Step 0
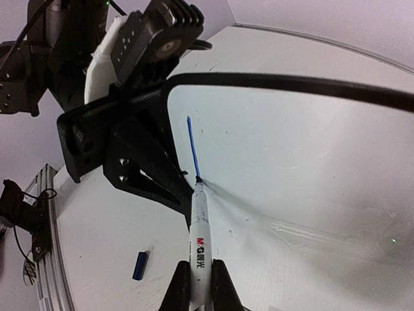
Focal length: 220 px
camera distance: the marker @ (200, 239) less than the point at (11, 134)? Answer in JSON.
{"result": true}
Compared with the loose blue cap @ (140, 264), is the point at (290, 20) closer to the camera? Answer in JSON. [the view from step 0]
{"result": false}
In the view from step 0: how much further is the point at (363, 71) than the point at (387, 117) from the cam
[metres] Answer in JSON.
{"result_m": 0.256}
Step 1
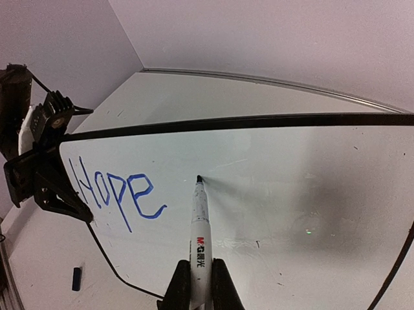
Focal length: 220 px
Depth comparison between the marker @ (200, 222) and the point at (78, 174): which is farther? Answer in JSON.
{"result": "point at (78, 174)"}
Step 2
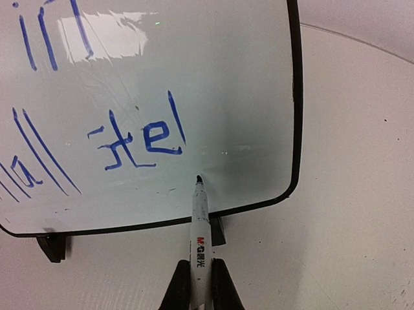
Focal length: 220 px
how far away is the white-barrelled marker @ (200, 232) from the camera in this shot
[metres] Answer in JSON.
{"result_m": 0.098}
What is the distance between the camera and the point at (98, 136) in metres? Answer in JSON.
{"result_m": 0.121}
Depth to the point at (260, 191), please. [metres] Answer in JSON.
{"result_m": 0.151}
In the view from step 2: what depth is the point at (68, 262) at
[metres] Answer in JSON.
{"result_m": 0.181}
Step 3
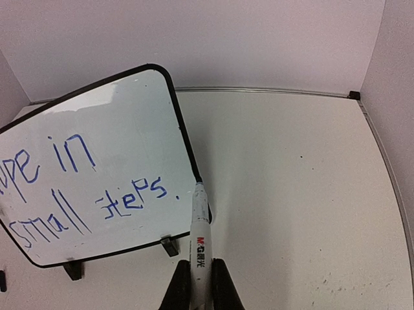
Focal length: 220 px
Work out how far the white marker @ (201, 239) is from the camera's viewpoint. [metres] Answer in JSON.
{"result_m": 0.096}
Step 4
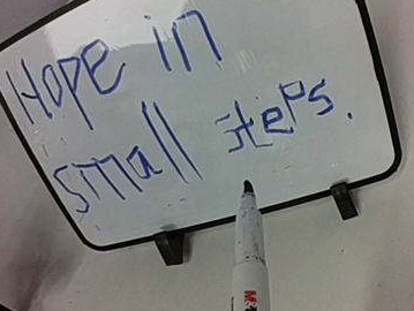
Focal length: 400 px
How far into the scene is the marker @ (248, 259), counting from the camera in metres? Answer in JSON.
{"result_m": 0.105}
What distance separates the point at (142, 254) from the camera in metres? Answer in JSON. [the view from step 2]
{"result_m": 0.184}
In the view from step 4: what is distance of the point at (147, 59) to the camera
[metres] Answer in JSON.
{"result_m": 0.275}
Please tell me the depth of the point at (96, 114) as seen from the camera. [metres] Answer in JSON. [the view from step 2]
{"result_m": 0.113}
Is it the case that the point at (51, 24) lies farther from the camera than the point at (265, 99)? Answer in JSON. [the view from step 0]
{"result": true}
